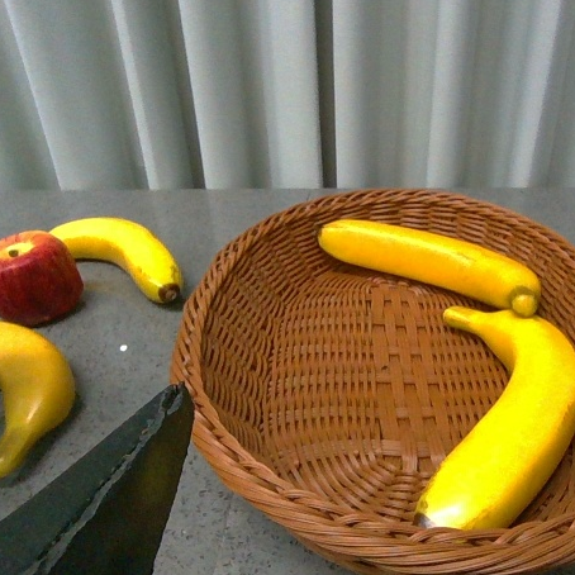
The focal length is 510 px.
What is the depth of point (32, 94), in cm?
59.9
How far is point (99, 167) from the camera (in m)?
0.664
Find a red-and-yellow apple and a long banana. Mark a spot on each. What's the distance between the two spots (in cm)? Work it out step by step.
Red-and-yellow apple: pixel (28, 280), depth ~ 37.1 cm
Long banana: pixel (445, 261), depth ~ 38.2 cm
Offset in the image plane ~ 31.1 cm
Depth offset = 38.2 - 37.1 = 1.1 cm
Total distance = sqrt(offset in the image plane**2 + depth offset**2) = sqrt(31.1**2 + 1.1**2) = 31.1 cm
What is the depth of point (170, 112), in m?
0.627
